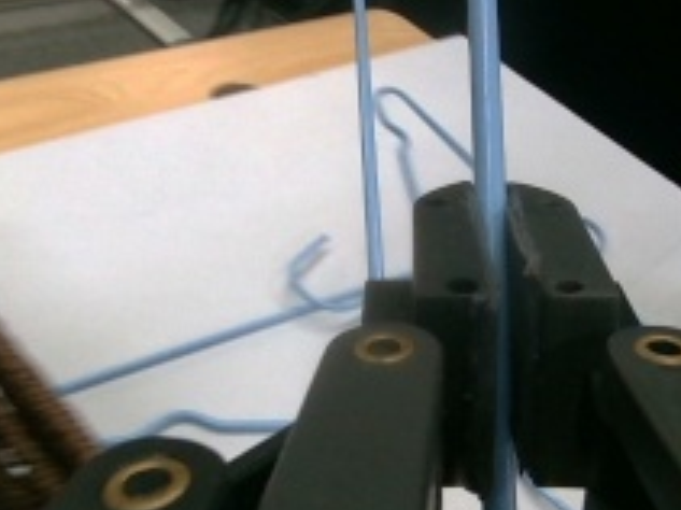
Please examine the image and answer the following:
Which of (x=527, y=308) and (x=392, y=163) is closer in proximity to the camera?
(x=527, y=308)

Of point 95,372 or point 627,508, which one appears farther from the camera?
point 95,372

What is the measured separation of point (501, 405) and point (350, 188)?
15.69 inches

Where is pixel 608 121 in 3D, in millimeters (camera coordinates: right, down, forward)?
(438, -220, 1110)

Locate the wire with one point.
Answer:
[488,79]

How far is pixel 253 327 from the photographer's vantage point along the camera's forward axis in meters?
0.377

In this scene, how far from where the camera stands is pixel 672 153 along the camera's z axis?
3.418ft

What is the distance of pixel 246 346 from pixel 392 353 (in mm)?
294

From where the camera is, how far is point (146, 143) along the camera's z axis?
474mm

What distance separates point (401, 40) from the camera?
2.307 feet

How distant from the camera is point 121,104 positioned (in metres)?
0.534

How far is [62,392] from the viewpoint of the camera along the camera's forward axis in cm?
33.0

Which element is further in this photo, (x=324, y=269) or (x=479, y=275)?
(x=324, y=269)

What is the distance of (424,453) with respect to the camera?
0.062m

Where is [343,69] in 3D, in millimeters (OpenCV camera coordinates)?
(5, -155, 603)

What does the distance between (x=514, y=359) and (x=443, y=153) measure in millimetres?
463

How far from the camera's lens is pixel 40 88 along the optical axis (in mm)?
528

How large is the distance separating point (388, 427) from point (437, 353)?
15 mm
